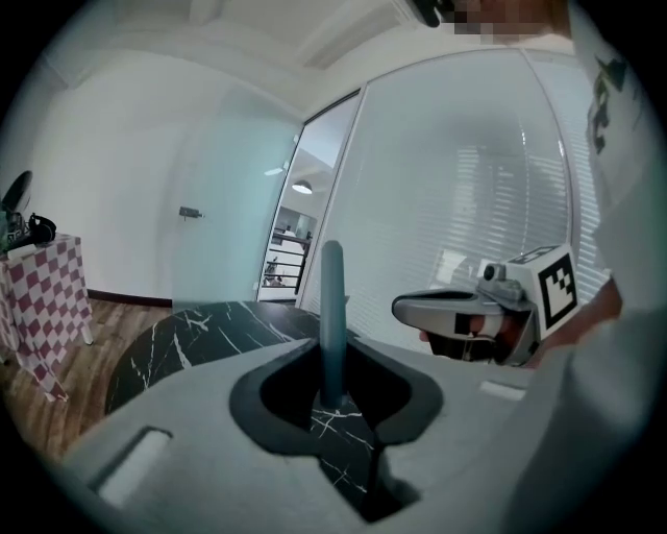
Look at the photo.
From the viewpoint of this photo, the spot at <218, 232> is 1.30 m away.
From the viewpoint of this photo, the spot at <192, 294> is 1.27 m away.
From the viewpoint of this photo, the spot at <332, 246> is 0.12 m away.
From the viewpoint of this photo, the spot at <242, 227> is 1.44 m away.
